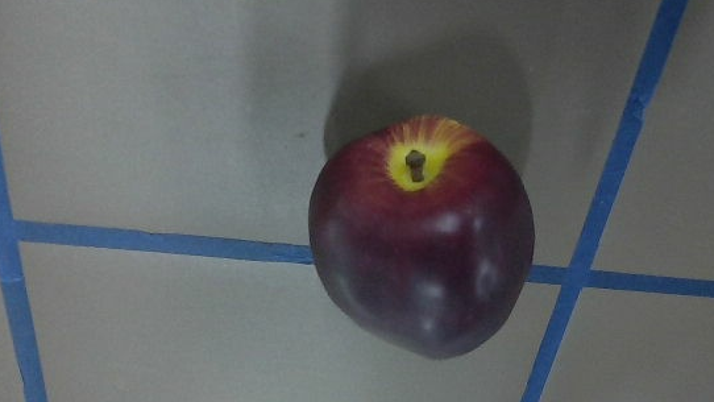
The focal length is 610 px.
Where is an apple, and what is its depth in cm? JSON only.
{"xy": [420, 218], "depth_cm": 18.5}
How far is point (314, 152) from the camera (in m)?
0.237
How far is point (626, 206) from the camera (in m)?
0.265
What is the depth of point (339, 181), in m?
0.194
